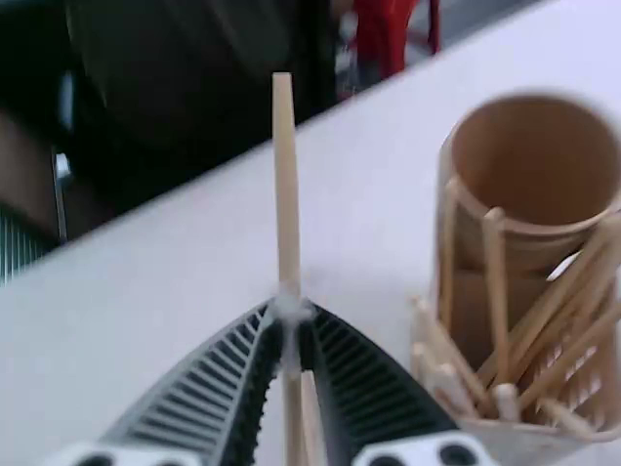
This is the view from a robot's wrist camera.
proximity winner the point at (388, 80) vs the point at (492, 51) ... the point at (492, 51)
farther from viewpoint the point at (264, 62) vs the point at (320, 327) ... the point at (264, 62)
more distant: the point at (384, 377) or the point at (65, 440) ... the point at (65, 440)
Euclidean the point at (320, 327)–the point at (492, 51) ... 19 in
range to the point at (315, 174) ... 18 in
